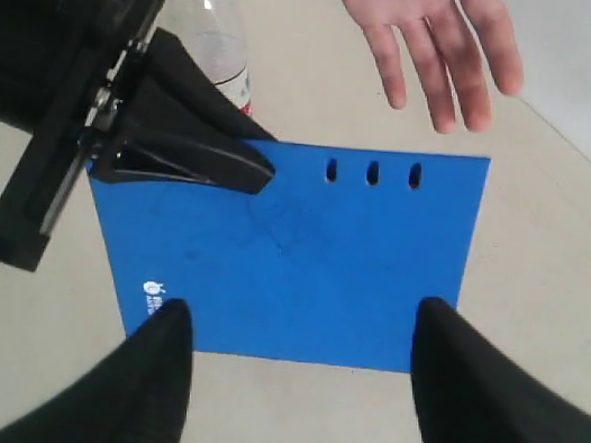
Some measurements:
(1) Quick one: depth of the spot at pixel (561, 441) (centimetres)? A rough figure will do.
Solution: It's 7 centimetres away.
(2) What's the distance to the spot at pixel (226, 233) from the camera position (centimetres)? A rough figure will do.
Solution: Somewhere near 24 centimetres.
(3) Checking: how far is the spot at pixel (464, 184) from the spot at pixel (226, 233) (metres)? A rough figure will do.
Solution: That's roughly 0.10 metres.
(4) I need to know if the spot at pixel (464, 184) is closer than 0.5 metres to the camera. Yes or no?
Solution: Yes
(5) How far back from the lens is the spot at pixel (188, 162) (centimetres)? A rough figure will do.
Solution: Roughly 21 centimetres.
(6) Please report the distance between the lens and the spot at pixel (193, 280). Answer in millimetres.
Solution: 260 millimetres from the camera.
